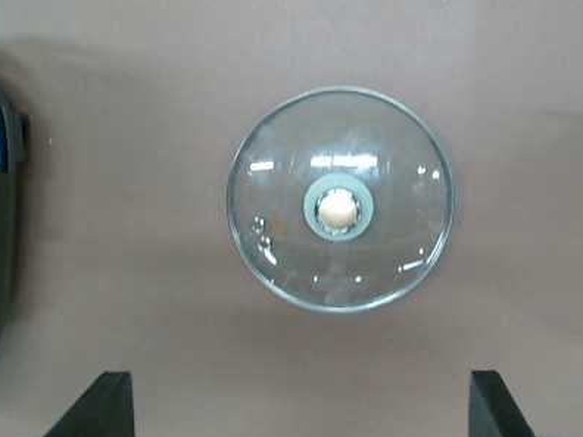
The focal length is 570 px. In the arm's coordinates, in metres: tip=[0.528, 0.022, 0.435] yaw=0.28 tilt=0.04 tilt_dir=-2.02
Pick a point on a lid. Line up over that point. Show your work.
Lid: pixel (339, 203)
Going straight down, the gripper lands at: (341, 179)
Gap right in the picture ≈ -0.001 m
Gap up in the picture ≈ -0.019 m
Picture right, in the arm's axes = (cos(yaw), sin(yaw)) = (cos(0.28), sin(0.28)) = (0.961, 0.276)
Picture up, in the arm's axes = (-sin(yaw), cos(yaw)) = (-0.276, 0.961)
Move = gap right × picture right + gap up × picture up = -0.001 × (0.961, 0.276) + (-0.019) × (-0.276, 0.961) = (0.004, -0.019) m
Goal = tip + move = (0.528, 0.022) + (0.004, -0.019) = (0.532, 0.003) m
Length of the move = √(0.004² + (-0.019)²) = 0.019 m
Lined up already (within 0.02 m)? 0.019 < 0.02, so yes
